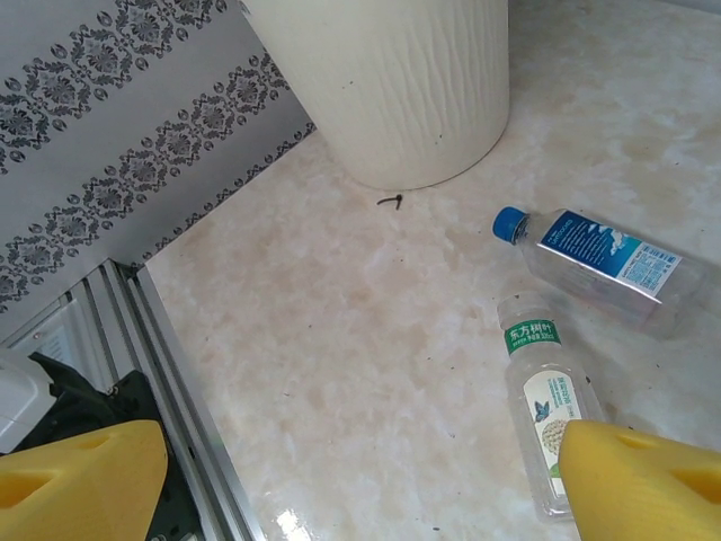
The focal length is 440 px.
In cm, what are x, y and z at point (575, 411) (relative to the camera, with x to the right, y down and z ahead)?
(13.9, 8.9, 28.6)

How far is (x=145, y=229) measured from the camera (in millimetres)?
649

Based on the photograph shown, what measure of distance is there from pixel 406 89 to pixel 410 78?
1.0 cm

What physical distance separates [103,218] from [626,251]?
62.1 cm

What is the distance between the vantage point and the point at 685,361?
1.083 feet

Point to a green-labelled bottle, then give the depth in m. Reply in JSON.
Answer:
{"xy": [541, 417], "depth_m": 0.291}

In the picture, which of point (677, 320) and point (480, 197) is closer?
point (677, 320)

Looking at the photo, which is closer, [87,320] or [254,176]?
[87,320]

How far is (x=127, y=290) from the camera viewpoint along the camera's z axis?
0.611 metres

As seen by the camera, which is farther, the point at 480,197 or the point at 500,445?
the point at 480,197

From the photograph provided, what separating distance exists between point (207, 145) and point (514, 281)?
1.517 ft

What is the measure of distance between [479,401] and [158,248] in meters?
0.536

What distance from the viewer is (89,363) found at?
0.542 metres

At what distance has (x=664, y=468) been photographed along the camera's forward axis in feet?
0.228

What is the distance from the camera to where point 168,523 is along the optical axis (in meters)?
0.393

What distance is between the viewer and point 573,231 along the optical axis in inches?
13.91

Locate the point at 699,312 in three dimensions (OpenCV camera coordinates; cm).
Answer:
(26.5, 2.9, 34.4)

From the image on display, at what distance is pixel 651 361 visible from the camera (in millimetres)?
338
